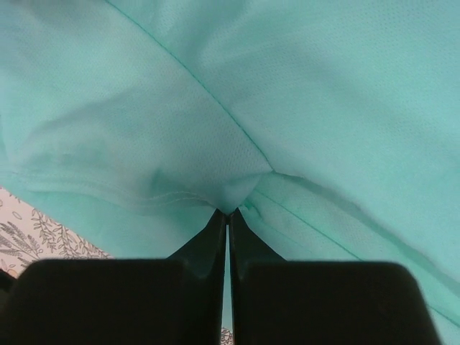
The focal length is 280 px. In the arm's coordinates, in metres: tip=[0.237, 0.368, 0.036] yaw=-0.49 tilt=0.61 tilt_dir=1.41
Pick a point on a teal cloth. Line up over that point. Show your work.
Teal cloth: pixel (307, 114)
Going straight down, the gripper lands at: (230, 207)
Offset right in the image ≈ 0.037 m
Offset up in the image ≈ 0.050 m
Image right, in the arm's axes = (cos(yaw), sin(yaw)) = (cos(-0.49), sin(-0.49)) = (0.882, -0.471)
Image up, in the arm's axes = (-sin(yaw), cos(yaw)) = (0.471, 0.882)
Move = offset right × image right + offset up × image up = 0.037 × (0.882, -0.471) + 0.050 × (0.471, 0.882) = (0.056, 0.027) m
New position = tip + move = (0.237, 0.368) + (0.056, 0.027) = (0.293, 0.395) m
Length of the move = √(0.056² + 0.027²) = 0.062 m
Lined up before the move (within 0.02 m)? 0.062 ≥ 0.02, so no
